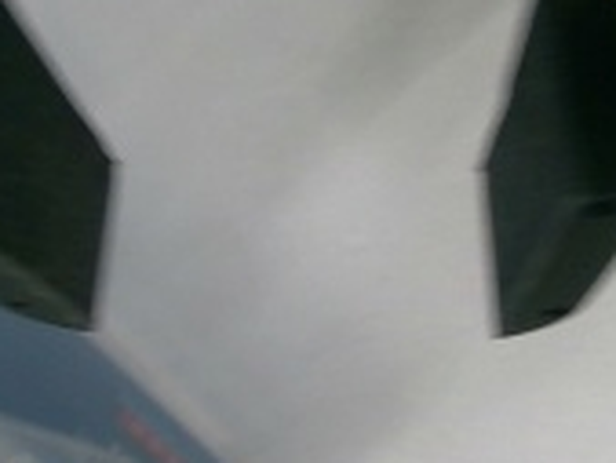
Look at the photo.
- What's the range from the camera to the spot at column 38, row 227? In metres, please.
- 0.093m
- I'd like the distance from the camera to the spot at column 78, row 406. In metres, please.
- 0.150m
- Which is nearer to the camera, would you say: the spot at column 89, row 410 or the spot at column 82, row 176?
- The spot at column 82, row 176
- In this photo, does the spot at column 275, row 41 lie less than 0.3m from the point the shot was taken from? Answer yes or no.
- Yes
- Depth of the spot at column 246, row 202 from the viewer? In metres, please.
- 0.156m
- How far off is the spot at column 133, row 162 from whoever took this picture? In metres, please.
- 0.153m
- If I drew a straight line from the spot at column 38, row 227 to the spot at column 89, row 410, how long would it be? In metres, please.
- 0.070m
